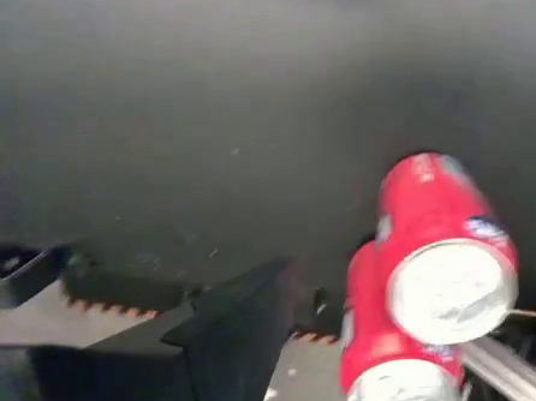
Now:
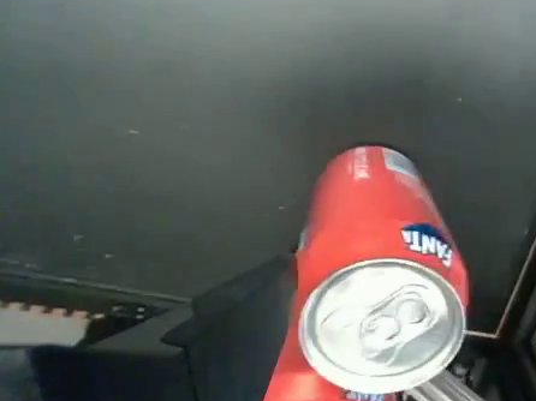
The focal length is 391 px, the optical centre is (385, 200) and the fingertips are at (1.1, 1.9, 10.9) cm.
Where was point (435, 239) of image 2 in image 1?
[488, 224]
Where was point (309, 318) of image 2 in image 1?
[392, 289]
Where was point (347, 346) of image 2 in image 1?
[423, 309]
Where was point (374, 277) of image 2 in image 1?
[444, 254]
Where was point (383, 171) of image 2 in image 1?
[443, 173]
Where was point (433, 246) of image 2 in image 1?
[486, 230]
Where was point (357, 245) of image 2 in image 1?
[430, 231]
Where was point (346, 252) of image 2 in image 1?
[423, 236]
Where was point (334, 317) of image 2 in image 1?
[412, 287]
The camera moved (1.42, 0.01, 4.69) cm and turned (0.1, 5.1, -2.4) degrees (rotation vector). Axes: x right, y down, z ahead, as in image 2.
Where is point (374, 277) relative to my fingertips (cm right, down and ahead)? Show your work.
In image 1: (444, 254)
Lens distortion: small
With the camera's turn undone = (444, 254) rotated by (-0.1, -5.1, 2.4) degrees = (407, 256)
Shift in x = 407 − 374 = 33 px
Pixels from centre = 407 − 385 = 22 px
Depth = (focal length × move right − pixels from centre × move ahead) / shift = (391 × 1.42 − 22 × 4.69) / 33 = (555.22 − 103.18) / 33 = 452.04 / 33 = 13.7 cm
Right of the camera = (x − centre x) × depth / focal length = (374 − 385) × 13.7 / 391 = -0.4 cm
Down from the camera = (y − centre y) × depth / focal length = (277 − 200) × 13.7 / 391 = 2.7 cm
From the fingertips = (right, down, depth) − fingertips = (-0.4, 2.7, 13.7) − (1.1, 1.9, 10.9) = (-1.5, 0.8, 2.8) cm
Between the fingers? no
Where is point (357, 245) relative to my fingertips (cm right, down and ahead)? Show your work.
In image 1: (430, 231)
Lens distortion: small
With the camera's turn undone = (430, 231) rotated by (-0.1, -5.1, 2.4) degrees = (394, 233)
Shift in x = 394 − 357 = 37 px
Pixels from centre = 394 − 385 = 9 px
Depth = (focal length × move right − pixels from centre × move ahead) / shift = (391 × 1.42 − 9 × 4.69) / 37 = (555.22 − 42.21) / 37 = 513.01 / 37 = 13.9 cm
Right of the camera = (x − centre x) × depth / focal length = (357 − 385) × 13.9 / 391 = -1.0 cm
Down from the camera = (y − centre y) × depth / focal length = (245 − 200) × 13.9 / 391 = 1.6 cm
From the fingertips = (right, down, depth) − fingertips = (-1.0, 1.6, 13.9) − (1.1, 1.9, 10.9) = (-2.1, -0.3, 3.0) cm
Between the fingers? no
